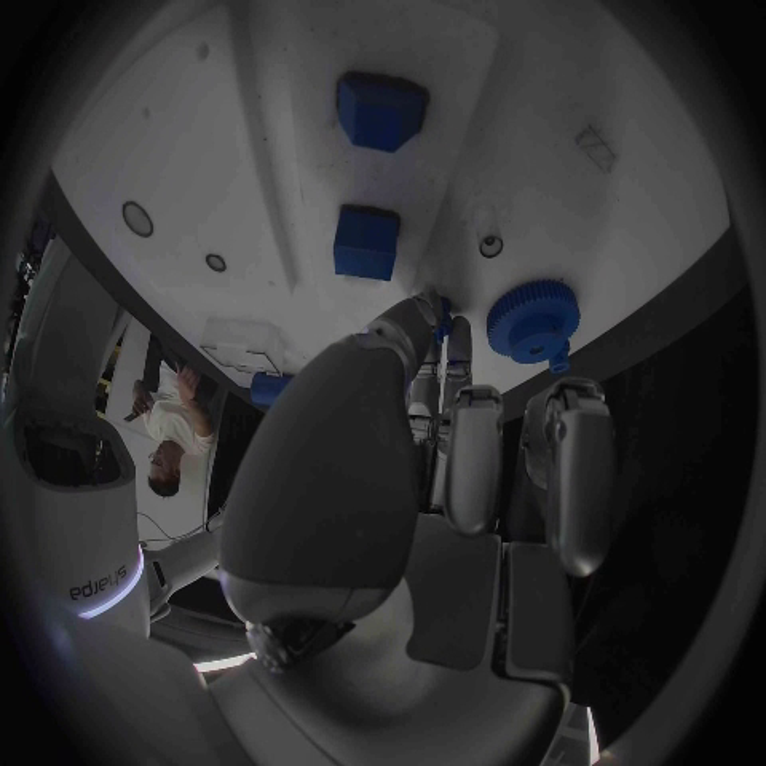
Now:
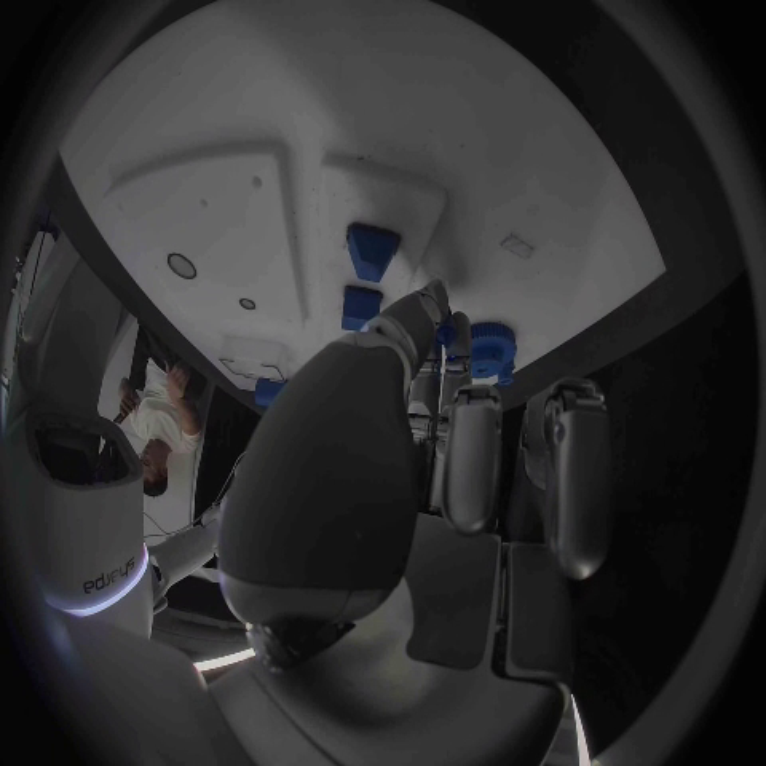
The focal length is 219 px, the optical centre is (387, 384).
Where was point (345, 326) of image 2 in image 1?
[340, 268]
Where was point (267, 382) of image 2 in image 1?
[263, 376]
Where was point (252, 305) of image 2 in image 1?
[222, 264]
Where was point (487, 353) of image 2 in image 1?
[545, 325]
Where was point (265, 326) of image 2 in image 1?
[248, 299]
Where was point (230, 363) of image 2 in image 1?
[213, 350]
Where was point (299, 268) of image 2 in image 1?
[274, 194]
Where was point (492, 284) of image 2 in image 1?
[559, 214]
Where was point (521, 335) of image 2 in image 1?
[582, 305]
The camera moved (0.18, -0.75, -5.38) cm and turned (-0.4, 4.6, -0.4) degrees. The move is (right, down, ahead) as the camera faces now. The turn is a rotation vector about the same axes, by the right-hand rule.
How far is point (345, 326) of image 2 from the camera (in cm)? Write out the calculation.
In image 1: (340, 268)
Lens distortion: too large to triangulate
Depth by eye ≈ 12.8 cm
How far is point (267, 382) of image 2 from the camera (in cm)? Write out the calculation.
In image 1: (263, 376)
Lens distortion: too large to triangulate
Depth by eye ≈ 28.7 cm
